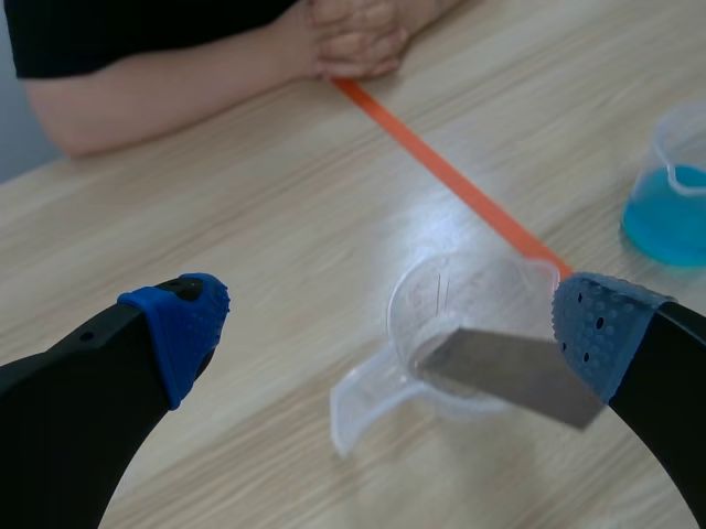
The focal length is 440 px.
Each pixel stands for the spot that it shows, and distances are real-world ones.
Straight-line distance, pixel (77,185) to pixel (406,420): 415 mm.
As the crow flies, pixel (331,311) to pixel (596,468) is 204 mm.
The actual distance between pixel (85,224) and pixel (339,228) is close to 256 mm.
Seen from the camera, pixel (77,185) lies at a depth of 456 mm.
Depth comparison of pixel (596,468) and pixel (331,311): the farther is pixel (331,311).
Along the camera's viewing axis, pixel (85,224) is 425 mm out.
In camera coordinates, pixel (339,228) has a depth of 384 mm.
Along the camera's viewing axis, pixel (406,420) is 290 mm out.
